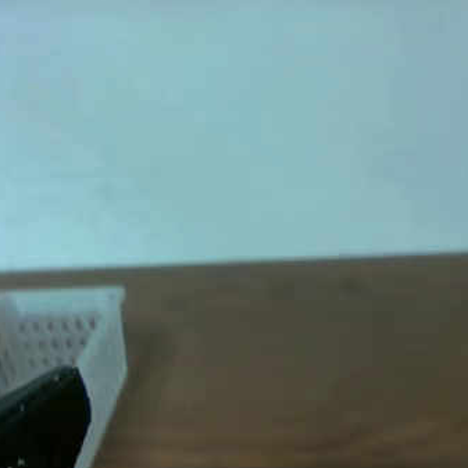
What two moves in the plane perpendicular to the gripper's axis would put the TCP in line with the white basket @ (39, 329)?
left by 9.3 inches, down by 7.2 inches
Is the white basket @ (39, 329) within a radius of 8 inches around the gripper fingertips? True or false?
false
